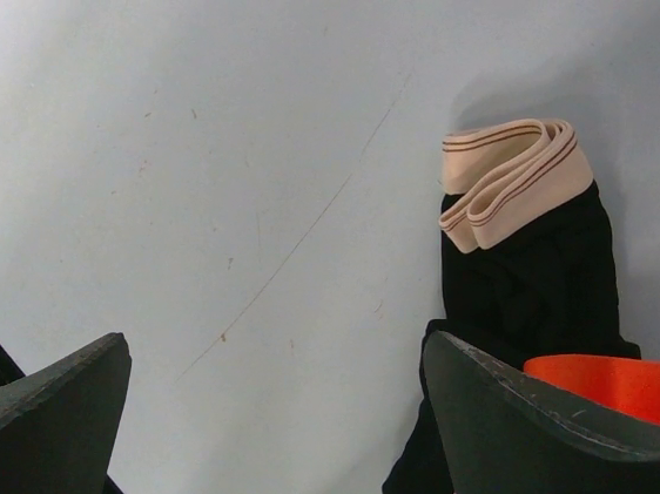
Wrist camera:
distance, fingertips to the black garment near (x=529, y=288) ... 19 centimetres
